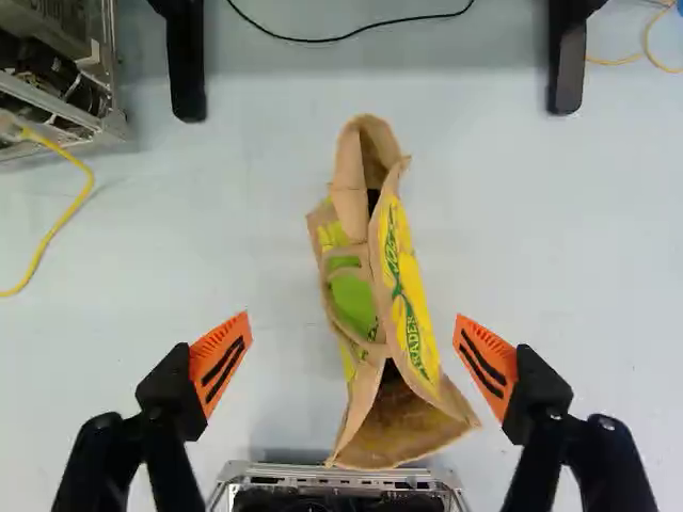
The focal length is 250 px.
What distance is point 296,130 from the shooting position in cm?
59.8

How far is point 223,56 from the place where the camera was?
0.58 metres

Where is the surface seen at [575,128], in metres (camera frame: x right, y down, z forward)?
(0.541, -0.335, 0.600)

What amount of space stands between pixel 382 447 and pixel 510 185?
24.49 inches

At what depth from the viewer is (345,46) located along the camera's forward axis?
581 mm

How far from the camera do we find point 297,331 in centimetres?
64.3

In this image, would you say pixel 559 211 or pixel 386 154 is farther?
pixel 559 211

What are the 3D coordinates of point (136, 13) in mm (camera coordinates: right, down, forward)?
(-509, -602, 566)

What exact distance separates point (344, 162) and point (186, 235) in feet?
1.62

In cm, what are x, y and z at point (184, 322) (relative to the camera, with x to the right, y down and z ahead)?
(-42.2, 14.0, 64.0)

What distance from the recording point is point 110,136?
0.51 m

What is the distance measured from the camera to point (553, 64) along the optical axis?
1.868 feet

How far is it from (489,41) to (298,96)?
46.6 centimetres

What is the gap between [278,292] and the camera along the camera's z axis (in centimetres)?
63.5

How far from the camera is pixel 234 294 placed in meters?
0.64

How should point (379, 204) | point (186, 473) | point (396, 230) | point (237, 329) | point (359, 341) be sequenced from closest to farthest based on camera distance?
1. point (186, 473)
2. point (237, 329)
3. point (379, 204)
4. point (359, 341)
5. point (396, 230)

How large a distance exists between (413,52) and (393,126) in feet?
0.57

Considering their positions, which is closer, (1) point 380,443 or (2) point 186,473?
(2) point 186,473

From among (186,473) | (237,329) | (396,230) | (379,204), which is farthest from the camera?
(396,230)

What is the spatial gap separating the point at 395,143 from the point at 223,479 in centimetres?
75.9

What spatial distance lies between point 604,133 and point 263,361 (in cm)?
101.5

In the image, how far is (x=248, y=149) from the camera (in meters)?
0.60
